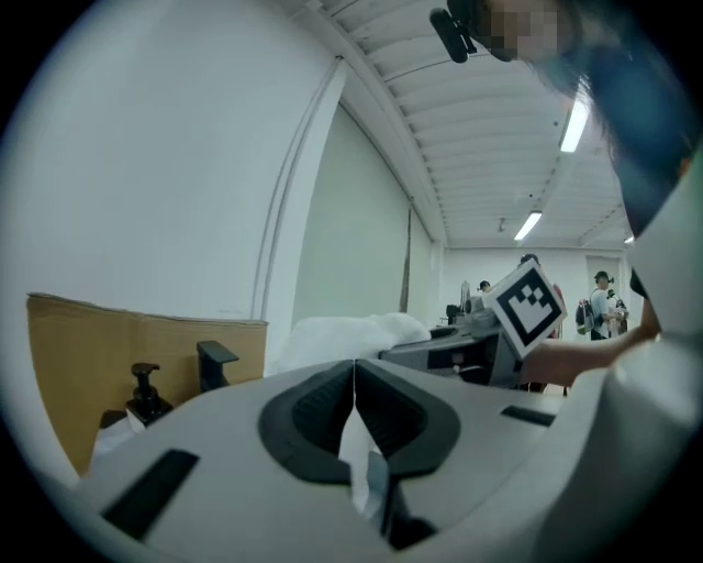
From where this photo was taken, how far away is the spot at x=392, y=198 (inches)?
It's roughly 65.6 in from the lens.
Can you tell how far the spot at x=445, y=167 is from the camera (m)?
It's 1.746 m away.
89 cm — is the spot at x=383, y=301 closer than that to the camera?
No
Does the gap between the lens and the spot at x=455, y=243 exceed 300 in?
No
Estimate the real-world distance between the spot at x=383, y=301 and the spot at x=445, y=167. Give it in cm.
191.9 cm or so.
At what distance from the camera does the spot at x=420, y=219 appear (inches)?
Approximately 103.6 in.
